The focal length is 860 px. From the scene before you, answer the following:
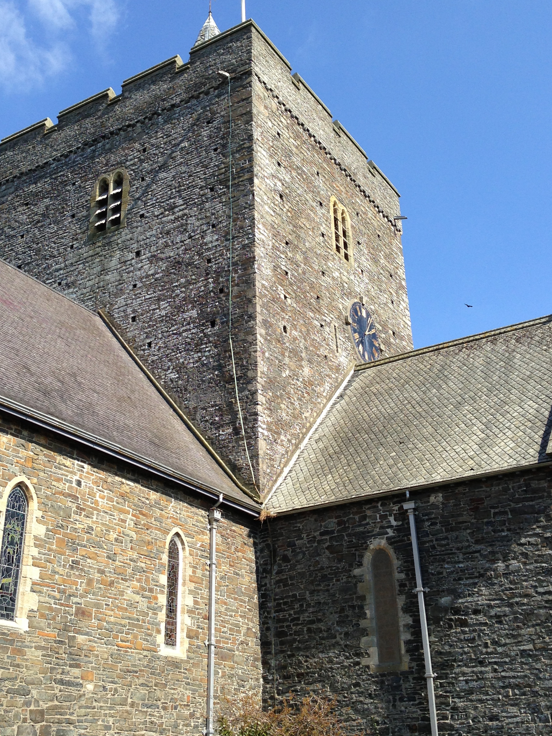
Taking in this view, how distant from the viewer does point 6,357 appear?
1349cm

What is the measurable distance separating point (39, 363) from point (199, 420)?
15.5ft

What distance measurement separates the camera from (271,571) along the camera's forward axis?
16347 millimetres

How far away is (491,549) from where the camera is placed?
13.9m

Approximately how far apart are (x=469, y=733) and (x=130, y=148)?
52.0 feet

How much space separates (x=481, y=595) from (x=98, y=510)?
6.06 m

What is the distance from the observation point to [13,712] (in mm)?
10849

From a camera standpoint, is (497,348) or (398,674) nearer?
(398,674)

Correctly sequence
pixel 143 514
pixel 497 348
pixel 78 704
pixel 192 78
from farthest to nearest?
pixel 192 78
pixel 497 348
pixel 143 514
pixel 78 704

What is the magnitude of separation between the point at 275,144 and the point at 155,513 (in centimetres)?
1069

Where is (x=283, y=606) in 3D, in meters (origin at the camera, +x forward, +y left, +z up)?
(15.95, -0.13, -4.33)

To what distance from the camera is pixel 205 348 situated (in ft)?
62.2

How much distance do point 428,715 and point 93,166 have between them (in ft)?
52.0

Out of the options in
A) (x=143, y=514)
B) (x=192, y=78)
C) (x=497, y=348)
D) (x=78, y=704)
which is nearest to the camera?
(x=78, y=704)

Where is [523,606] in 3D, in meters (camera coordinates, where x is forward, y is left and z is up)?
(13.32, -3.73, -3.59)

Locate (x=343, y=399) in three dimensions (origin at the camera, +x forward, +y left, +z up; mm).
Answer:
(20292, -1581, -737)

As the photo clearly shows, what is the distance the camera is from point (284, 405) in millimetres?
18630

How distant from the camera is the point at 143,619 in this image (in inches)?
528

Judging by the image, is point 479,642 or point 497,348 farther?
point 497,348

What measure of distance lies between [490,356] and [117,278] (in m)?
9.03

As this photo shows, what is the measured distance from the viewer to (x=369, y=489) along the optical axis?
50.8 feet

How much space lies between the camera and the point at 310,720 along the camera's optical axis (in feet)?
46.0
